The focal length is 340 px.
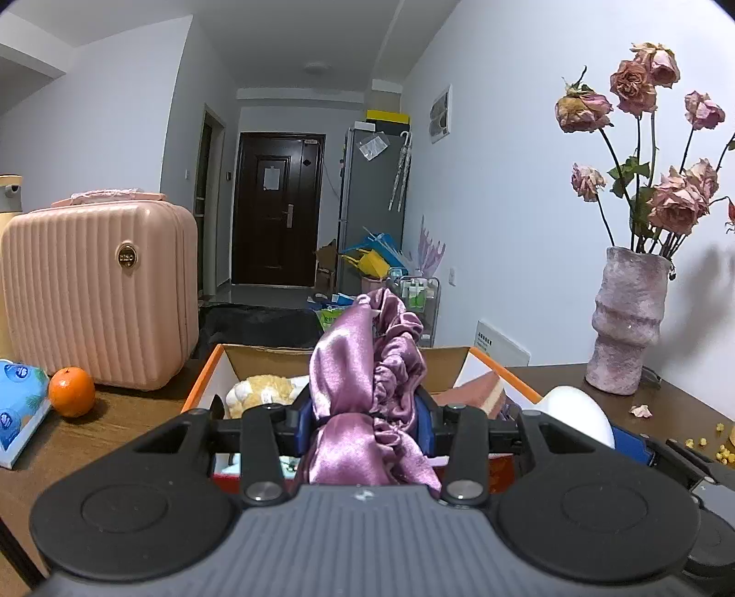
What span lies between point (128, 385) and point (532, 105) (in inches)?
56.16

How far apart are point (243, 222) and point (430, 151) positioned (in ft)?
9.887

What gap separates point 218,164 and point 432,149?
8.572 feet

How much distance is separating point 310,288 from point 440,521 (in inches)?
188.26

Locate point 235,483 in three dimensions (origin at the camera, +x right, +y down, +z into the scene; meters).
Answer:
(-0.080, 0.108, 0.180)

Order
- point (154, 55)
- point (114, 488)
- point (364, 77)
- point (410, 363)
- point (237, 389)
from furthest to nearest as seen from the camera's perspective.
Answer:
1. point (364, 77)
2. point (154, 55)
3. point (237, 389)
4. point (410, 363)
5. point (114, 488)

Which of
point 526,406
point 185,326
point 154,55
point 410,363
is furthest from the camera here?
point 154,55

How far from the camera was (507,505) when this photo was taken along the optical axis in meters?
0.052

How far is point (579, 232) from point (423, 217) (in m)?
1.612

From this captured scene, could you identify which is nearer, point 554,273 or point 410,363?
point 410,363

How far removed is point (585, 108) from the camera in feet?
0.834

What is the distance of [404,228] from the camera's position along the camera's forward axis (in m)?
2.937

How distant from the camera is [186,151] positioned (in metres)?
2.527

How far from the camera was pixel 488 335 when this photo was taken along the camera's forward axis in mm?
1380

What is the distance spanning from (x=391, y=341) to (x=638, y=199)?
0.487 metres

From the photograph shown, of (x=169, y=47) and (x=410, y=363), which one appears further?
(x=169, y=47)

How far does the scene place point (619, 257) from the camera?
1.430 feet

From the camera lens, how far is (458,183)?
5.784ft

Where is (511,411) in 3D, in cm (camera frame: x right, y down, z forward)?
(15.5, 11.2, 33.1)

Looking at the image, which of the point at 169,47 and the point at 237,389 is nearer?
the point at 237,389

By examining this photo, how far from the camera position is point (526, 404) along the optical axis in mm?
322

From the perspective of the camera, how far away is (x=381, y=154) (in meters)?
2.761

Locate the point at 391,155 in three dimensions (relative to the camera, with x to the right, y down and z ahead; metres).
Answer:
(0.220, -1.307, 2.774)
